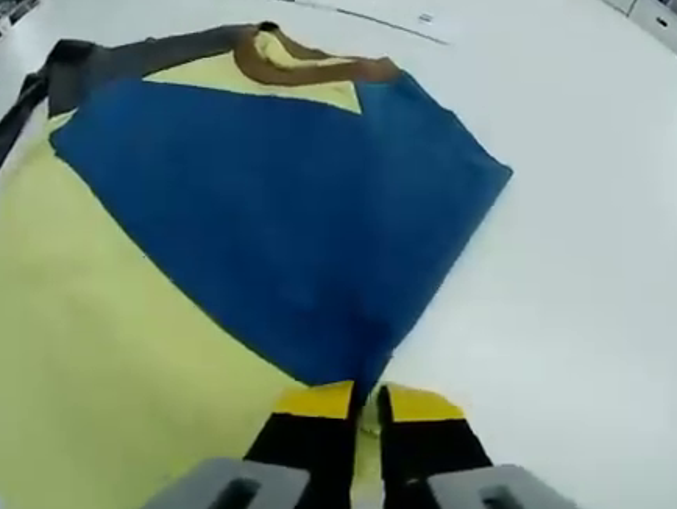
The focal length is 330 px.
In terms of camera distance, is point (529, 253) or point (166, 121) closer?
point (529, 253)

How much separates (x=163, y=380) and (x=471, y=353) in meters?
0.135

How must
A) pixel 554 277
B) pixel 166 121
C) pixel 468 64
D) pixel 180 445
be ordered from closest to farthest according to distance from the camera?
pixel 180 445 → pixel 554 277 → pixel 166 121 → pixel 468 64

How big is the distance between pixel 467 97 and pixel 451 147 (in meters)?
0.066

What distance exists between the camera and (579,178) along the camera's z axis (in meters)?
0.168

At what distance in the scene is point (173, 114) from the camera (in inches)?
7.19

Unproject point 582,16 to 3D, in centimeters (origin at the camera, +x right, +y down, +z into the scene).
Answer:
(38.9, -38.0, 31.3)

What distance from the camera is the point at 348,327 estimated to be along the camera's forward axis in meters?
0.128

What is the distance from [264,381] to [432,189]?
0.381 ft

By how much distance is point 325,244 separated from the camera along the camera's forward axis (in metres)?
0.143

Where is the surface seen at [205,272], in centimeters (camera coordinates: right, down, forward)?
(-6.0, 0.9, 14.0)

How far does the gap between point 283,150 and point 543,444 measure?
0.634ft

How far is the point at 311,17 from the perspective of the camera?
0.811 feet

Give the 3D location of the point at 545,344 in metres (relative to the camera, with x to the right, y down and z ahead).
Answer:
(0.095, 0.044, 0.128)

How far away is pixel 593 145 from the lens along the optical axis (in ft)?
0.599

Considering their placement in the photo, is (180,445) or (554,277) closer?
(180,445)

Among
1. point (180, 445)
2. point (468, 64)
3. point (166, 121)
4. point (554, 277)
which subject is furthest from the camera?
point (468, 64)

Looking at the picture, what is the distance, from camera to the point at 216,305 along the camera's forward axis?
0.136 meters

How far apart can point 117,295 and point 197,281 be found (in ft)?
0.162

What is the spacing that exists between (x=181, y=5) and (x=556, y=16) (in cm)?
50.5

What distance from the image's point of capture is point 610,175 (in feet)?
0.560

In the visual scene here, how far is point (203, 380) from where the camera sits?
0.408ft

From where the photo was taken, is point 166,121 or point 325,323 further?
point 166,121
